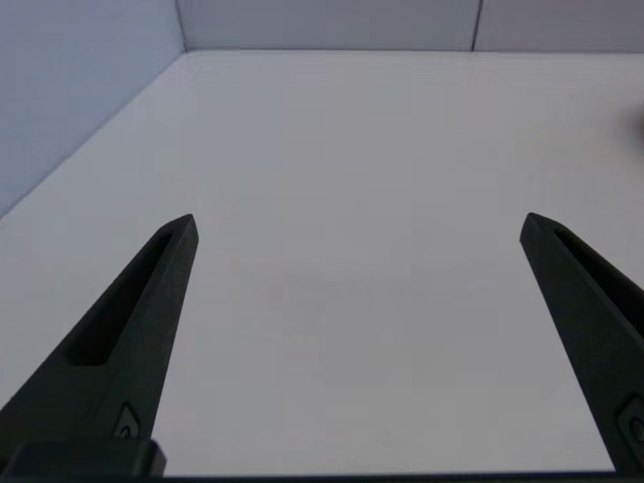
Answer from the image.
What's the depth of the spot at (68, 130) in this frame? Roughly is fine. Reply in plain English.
Relative to the camera, the spot at (68, 130) sits at a depth of 410mm.
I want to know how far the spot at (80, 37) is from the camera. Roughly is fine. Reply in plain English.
Measured from the camera, the spot at (80, 37) is 418mm away.
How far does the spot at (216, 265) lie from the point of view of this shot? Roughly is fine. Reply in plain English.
The camera's distance to the spot at (216, 265) comes out to 288mm.
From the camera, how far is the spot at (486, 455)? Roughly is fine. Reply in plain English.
The spot at (486, 455) sits 186mm from the camera.
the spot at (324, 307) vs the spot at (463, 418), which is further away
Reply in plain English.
In terms of distance to the camera, between the spot at (324, 307) and the spot at (463, 418) the larger belongs to the spot at (324, 307).
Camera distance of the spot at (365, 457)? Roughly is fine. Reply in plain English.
The spot at (365, 457) has a depth from the camera of 189mm.
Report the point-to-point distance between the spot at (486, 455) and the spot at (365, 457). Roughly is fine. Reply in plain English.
Measured point to point, the spot at (486, 455) and the spot at (365, 457) are 53mm apart.
